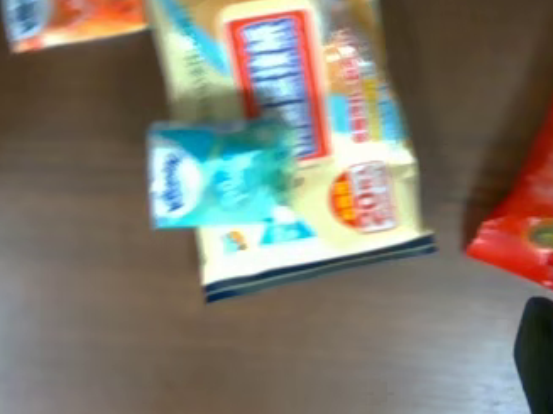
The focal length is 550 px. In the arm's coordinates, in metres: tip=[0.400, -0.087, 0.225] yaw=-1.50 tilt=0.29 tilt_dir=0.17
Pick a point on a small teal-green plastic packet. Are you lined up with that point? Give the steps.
Small teal-green plastic packet: at (222, 164)
Where the gripper would land: (260, 146)
Error right in the picture ≈ -0.019 m
Error up in the picture ≈ -0.009 m
Picture right, in the arm's axes = (cos(yaw), sin(yaw)) = (cos(-1.50), sin(-1.50)) = (0.071, -0.997)
Picture up, in the arm's axes = (-sin(yaw), cos(yaw)) = (0.997, 0.071)
Move = error right × picture right + error up × picture up = -0.019 × (0.071, -0.997) + (-0.009) × (0.997, 0.071) = (-0.010, 0.018) m
Target = tip + move = (0.400, -0.087) + (-0.010, 0.018) = (0.390, -0.069) m
Length of the move = √((-0.010)² + 0.018²) = 0.021 m
Lined up (within 0.02 m)? 0.021 ≥ 0.02, so no
